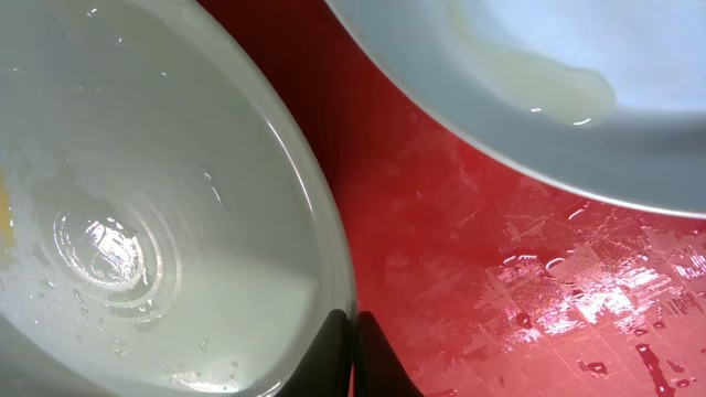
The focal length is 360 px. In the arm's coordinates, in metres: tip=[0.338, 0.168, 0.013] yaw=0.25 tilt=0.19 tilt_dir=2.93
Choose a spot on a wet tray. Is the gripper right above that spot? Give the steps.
Wet tray: at (498, 254)
Going straight down, the gripper lands at: (358, 294)
Gap right in the image ≈ 0.038 m
Gap up in the image ≈ 0.017 m
Image right, in the arm's axes = (cos(yaw), sin(yaw)) = (cos(0.25), sin(0.25)) = (0.969, 0.247)
Image up, in the arm's axes = (-sin(yaw), cos(yaw)) = (-0.247, 0.969)
Move = gap right × image right + gap up × image up = 0.038 × (0.969, 0.247) + 0.017 × (-0.247, 0.969) = (0.033, 0.026) m
New position = tip + move = (0.338, 0.168) + (0.033, 0.026) = (0.371, 0.194) m
Distance to move = √(0.033² + 0.026²) = 0.042 m
Lined up (within 0.02 m)? 0.042 ≥ 0.02, so no
